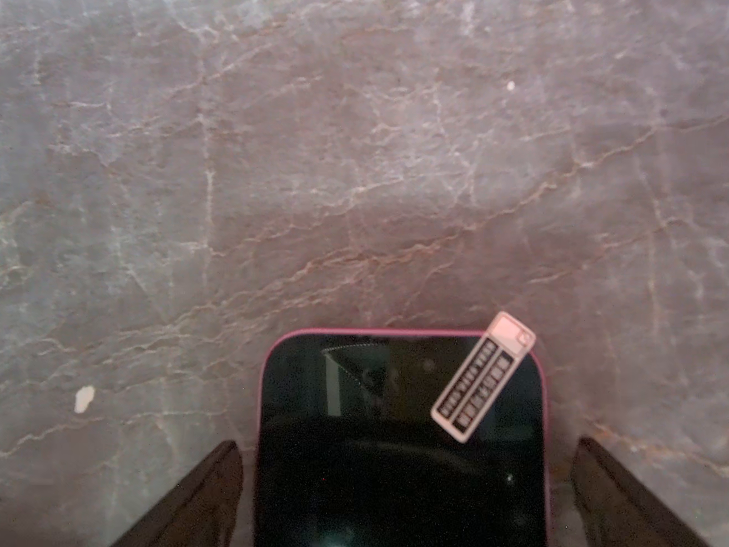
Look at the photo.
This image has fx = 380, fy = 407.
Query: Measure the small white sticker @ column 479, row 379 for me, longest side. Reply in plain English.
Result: About 3.0 cm, I think.
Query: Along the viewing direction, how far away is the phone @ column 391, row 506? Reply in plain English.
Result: Roughly 9.0 cm from the viewpoint.
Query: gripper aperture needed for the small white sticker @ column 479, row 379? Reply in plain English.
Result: 1.1 cm wide.
